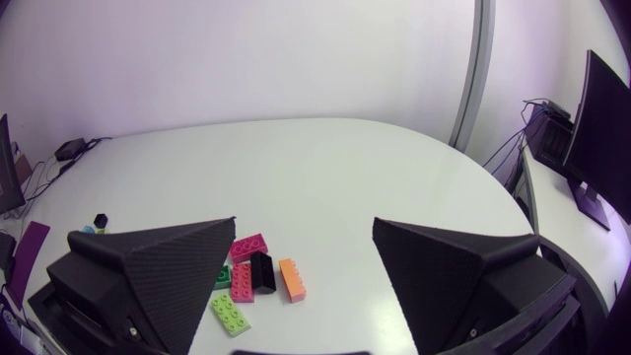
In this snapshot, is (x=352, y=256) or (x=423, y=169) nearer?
(x=352, y=256)

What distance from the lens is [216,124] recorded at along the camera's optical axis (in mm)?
788

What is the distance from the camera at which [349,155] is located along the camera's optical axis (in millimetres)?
603

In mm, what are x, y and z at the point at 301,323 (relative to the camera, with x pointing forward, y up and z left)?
(261, -223, 9)

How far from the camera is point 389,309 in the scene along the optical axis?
0.270 m

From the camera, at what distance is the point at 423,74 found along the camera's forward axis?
0.719 metres

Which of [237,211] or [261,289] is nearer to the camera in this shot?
[261,289]

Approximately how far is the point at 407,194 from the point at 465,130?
35.8 centimetres

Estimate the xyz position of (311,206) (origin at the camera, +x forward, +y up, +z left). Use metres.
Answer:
(0.452, -0.082, -0.008)

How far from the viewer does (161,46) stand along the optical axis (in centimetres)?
58.4

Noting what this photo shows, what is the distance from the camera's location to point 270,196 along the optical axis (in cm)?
47.6

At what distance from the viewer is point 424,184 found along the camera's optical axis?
0.497m

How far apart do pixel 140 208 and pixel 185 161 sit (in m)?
0.206

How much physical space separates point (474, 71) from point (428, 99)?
0.953 ft

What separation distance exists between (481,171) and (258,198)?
2.099 feet

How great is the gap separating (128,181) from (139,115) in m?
0.377

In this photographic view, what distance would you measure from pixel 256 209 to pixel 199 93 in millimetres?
525

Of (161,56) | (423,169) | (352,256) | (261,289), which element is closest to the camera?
(261,289)

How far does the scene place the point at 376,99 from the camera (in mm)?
777

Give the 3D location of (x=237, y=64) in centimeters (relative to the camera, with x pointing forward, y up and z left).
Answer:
(66.8, 33.8, 23.3)

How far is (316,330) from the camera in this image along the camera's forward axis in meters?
0.251

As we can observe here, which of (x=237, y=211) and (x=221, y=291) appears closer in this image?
(x=221, y=291)

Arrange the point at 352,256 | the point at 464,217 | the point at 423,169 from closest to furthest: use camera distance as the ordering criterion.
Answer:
the point at 352,256
the point at 464,217
the point at 423,169
